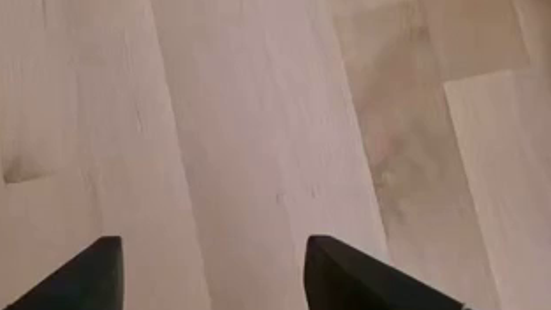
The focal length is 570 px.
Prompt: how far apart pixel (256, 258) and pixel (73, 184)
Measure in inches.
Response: Roughly 4.0 in.

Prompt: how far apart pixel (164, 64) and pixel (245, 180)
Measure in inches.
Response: Roughly 3.0 in.

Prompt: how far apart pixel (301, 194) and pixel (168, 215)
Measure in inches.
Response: Roughly 2.7 in.

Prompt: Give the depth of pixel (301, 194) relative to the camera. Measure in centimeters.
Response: About 30.2 cm.

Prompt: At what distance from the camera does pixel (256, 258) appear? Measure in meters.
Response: It's 0.293 m away.

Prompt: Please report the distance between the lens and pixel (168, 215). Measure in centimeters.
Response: Its depth is about 29.1 cm.

